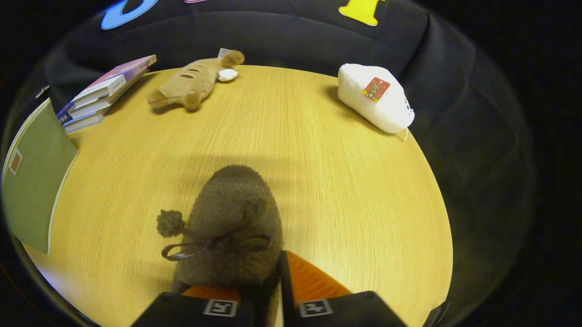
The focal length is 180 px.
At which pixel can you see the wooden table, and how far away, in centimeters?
(356, 196), 24.3 centimeters

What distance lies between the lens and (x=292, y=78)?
0.457 metres

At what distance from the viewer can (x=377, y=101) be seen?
288 millimetres

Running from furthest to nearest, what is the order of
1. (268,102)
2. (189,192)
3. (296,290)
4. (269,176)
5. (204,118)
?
1. (268,102)
2. (204,118)
3. (269,176)
4. (189,192)
5. (296,290)

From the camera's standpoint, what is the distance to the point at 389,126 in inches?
12.83

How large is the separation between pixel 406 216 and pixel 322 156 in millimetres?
175

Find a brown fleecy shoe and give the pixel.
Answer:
[235, 214]

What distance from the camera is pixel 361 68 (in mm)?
311

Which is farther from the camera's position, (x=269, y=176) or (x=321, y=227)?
(x=269, y=176)

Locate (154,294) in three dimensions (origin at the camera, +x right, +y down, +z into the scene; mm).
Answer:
(-147, 162, 106)

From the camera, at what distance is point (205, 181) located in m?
0.214

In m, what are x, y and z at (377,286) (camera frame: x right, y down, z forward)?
(0.117, 0.172, 0.161)

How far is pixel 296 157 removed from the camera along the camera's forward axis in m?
0.268

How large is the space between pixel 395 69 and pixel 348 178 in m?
0.673

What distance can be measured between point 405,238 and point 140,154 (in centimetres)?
43.4

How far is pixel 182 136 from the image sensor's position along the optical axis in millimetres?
256

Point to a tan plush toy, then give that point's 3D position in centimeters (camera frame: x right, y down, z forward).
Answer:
(192, 84), at (-17.7, -17.8, 28.1)

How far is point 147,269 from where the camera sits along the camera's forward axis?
0.124 m

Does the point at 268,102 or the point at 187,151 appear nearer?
the point at 187,151

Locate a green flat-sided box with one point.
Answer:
[33,180]

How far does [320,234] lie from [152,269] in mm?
207
